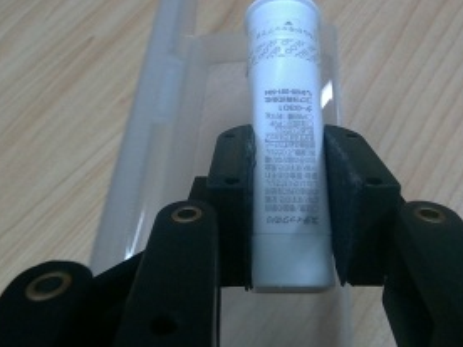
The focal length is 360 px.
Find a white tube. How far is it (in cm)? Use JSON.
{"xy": [286, 124], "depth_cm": 9.8}
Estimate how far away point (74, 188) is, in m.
0.178
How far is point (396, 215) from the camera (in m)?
0.073
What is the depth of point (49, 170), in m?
0.186
